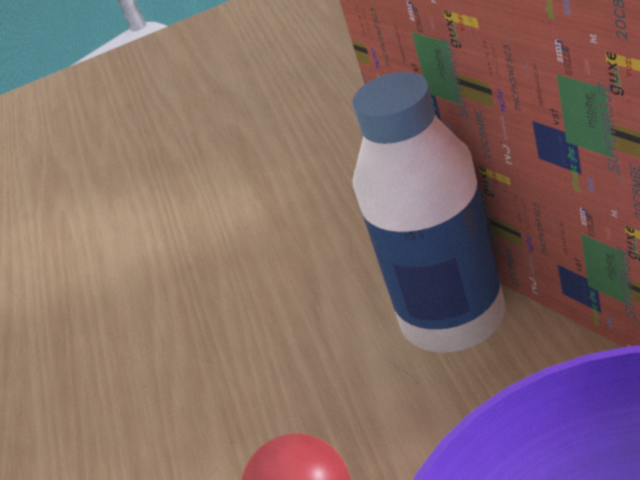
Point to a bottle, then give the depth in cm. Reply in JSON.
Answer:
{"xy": [425, 217], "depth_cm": 37.1}

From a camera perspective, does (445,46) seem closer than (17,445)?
Yes

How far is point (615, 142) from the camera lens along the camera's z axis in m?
0.32

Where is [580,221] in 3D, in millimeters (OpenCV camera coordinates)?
(101, -7, 364)

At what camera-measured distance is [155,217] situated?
0.57 m

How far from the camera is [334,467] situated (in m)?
0.35

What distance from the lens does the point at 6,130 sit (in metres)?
0.72

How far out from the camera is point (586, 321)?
404 millimetres

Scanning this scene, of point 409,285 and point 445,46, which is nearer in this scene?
point 445,46

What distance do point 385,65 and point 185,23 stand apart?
408 mm

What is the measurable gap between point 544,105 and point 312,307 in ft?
0.57

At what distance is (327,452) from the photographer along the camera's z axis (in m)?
0.35

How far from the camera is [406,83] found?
0.37m

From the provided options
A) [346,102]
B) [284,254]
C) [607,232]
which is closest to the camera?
[607,232]

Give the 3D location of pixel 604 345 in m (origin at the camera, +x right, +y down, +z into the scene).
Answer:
(0.120, 0.045, 0.398)

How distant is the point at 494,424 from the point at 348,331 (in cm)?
13.0

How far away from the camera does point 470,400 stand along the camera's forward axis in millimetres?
396

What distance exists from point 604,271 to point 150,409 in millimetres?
218
